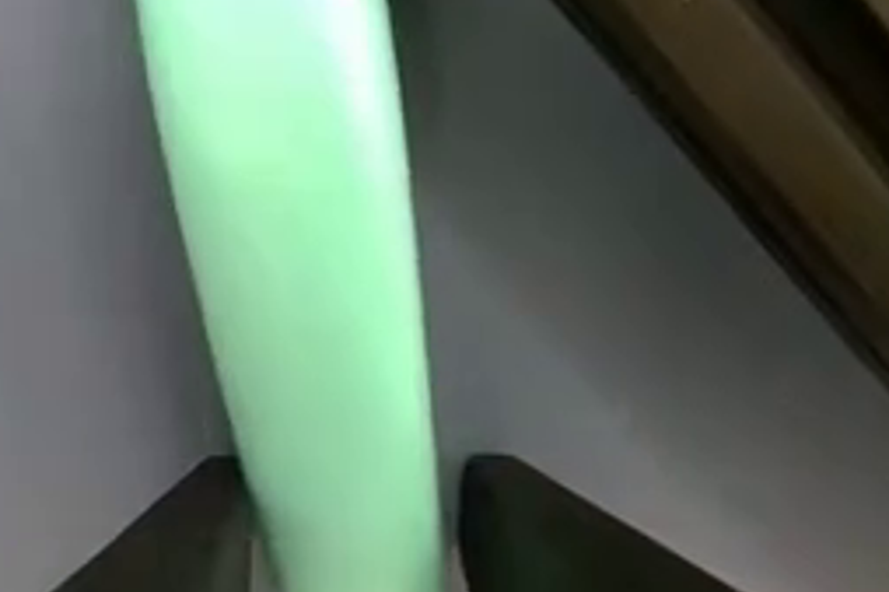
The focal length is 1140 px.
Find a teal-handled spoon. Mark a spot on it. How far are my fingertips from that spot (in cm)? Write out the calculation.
Where the fingertips would meet: pixel (388, 522), depth: about 10.9 cm
Teal-handled spoon: pixel (302, 159), depth: about 8.6 cm
Forward = object depth - fingertip depth = 8.6 - 10.9 = -2.3 cm
Right of the fingertips: about -0.9 cm
Down from the fingertips: about -3.1 cm
Total distance = sqrt(forward^2 + right^2 + down^2) = sqrt((-2.3)^2 + (-0.9)^2 + (-3.1)^2) = 4.0 cm
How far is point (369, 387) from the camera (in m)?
0.09
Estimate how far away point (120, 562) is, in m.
0.08
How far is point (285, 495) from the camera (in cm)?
9.6
